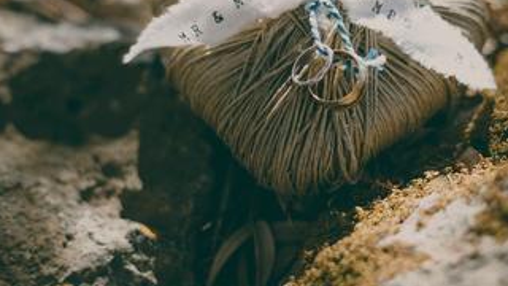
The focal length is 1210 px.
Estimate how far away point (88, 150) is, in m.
0.51
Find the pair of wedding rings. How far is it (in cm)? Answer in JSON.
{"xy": [321, 67], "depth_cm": 45.1}
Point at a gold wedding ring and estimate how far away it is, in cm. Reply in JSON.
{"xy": [353, 91], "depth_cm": 44.1}
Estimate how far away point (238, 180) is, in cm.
50.0
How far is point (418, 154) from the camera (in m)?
0.48
